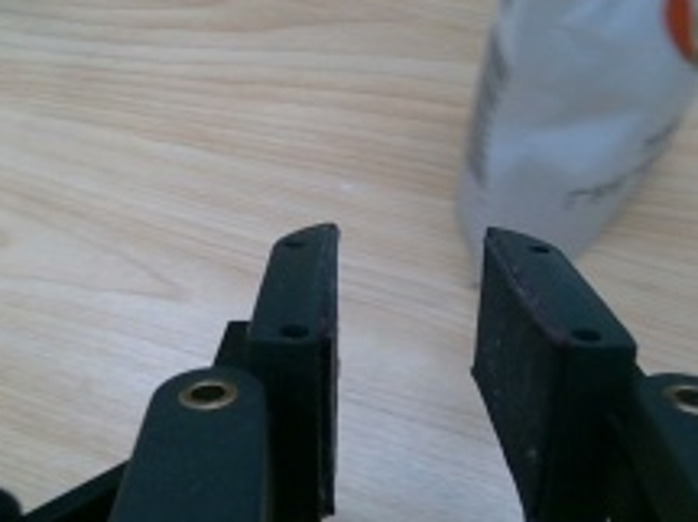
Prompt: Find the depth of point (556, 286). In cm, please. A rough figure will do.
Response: I'd say 8 centimeters.

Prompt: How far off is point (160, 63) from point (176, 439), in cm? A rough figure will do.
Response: The distance is about 19 centimeters.

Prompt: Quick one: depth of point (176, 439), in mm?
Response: Close to 64 millimeters.

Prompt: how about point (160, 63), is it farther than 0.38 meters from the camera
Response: No

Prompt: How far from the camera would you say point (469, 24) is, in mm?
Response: Point (469, 24) sits about 244 millimeters away.

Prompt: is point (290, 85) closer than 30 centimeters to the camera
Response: Yes

